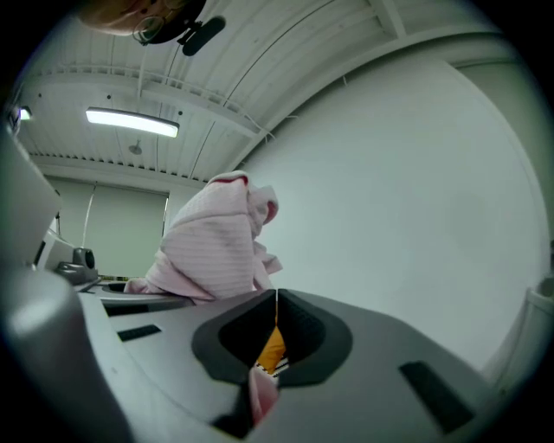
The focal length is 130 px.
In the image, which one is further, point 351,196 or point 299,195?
point 299,195

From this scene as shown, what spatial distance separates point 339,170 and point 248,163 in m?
1.50

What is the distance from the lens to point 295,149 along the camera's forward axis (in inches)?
49.50

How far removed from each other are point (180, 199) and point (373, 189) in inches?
128.08

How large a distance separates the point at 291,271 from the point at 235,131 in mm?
1960

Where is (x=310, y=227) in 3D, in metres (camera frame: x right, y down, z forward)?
(0.269, 0.038, 1.033)

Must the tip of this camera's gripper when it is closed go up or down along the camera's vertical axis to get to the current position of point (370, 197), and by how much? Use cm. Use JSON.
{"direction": "up", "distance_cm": 21.6}

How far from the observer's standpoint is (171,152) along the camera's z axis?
1.75m

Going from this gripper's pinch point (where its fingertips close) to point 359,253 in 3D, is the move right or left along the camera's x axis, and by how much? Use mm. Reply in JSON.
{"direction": "right", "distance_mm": 532}

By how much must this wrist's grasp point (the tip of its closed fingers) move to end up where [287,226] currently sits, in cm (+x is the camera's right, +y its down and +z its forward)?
(10.9, -2.5, 110.8)

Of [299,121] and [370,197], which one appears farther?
[299,121]

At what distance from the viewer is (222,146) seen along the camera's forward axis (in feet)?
6.11

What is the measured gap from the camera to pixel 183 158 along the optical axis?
1957mm

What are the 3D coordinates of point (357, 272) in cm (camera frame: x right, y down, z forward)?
(51.5, 31.7, 72.5)

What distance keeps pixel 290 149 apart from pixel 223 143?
119.5 centimetres

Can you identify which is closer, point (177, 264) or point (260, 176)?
point (177, 264)

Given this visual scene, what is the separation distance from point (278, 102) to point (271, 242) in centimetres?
164.4

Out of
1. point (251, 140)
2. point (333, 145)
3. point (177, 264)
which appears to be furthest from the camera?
point (251, 140)

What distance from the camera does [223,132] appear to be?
1.60 m

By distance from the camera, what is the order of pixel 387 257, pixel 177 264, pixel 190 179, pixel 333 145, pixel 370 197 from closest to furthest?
pixel 177 264
pixel 387 257
pixel 370 197
pixel 333 145
pixel 190 179

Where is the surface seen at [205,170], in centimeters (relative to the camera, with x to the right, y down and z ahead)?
(-145.9, -107.3, 237.6)

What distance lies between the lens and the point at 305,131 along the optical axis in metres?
1.17

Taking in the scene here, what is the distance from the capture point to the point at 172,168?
2132mm

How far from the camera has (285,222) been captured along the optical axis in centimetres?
124.5

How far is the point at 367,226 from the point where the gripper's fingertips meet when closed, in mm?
844

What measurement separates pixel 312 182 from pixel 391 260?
81.9 centimetres

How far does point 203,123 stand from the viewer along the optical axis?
1392 mm
